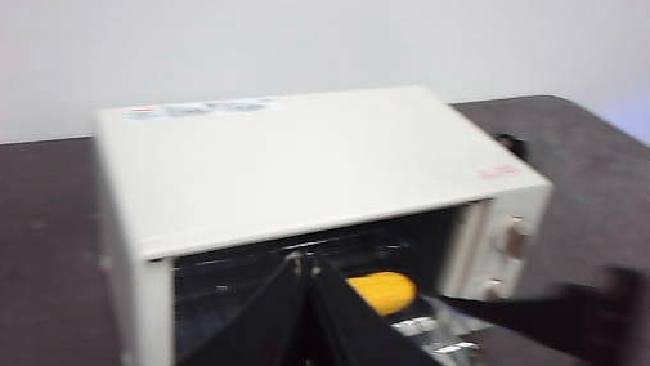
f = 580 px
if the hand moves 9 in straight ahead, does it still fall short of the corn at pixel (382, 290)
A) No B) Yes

B

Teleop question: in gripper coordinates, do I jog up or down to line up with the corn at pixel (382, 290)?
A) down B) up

A

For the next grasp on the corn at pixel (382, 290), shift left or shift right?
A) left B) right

B

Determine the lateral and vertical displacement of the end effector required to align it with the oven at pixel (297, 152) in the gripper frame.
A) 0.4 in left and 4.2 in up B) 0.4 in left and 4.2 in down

B

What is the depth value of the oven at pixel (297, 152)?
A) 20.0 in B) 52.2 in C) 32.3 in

A

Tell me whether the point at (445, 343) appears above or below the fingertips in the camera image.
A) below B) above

A

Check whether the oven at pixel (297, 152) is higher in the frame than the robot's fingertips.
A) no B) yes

B

